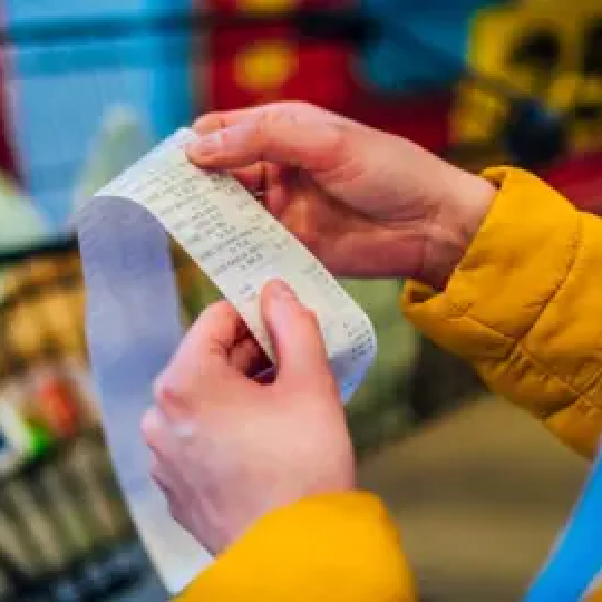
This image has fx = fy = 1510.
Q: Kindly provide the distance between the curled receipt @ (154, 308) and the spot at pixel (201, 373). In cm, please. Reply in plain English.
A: The direct distance between the curled receipt @ (154, 308) and the spot at pixel (201, 373) works out to 11.4 cm.
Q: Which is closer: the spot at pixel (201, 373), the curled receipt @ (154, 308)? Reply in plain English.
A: Between the spot at pixel (201, 373) and the curled receipt @ (154, 308), the lens is nearest to the spot at pixel (201, 373).
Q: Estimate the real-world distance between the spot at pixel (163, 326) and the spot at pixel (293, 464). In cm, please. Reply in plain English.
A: The segment joining the spot at pixel (163, 326) and the spot at pixel (293, 464) has a length of 17.1 cm.
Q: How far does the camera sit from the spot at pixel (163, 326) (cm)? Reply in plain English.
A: The range from the camera to the spot at pixel (163, 326) is 78.8 cm.
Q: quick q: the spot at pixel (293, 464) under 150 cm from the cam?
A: yes
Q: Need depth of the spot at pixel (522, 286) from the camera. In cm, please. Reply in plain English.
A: The distance from the camera to the spot at pixel (522, 286) is 77.9 cm.
